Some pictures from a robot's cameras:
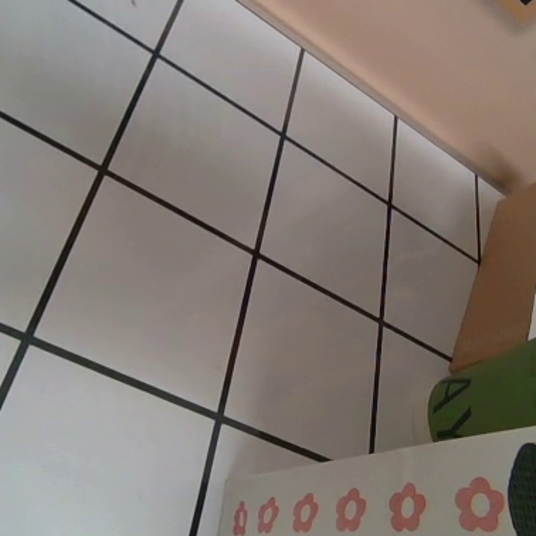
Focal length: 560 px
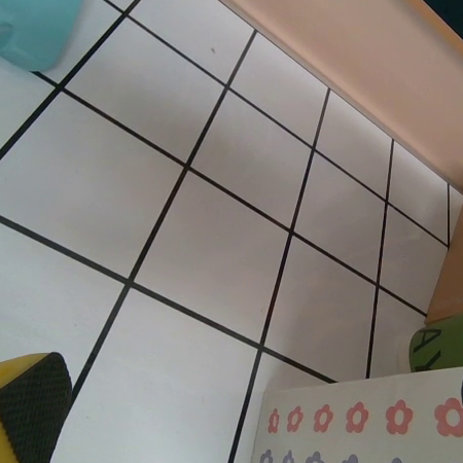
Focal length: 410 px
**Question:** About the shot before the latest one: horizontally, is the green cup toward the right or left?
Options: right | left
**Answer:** right

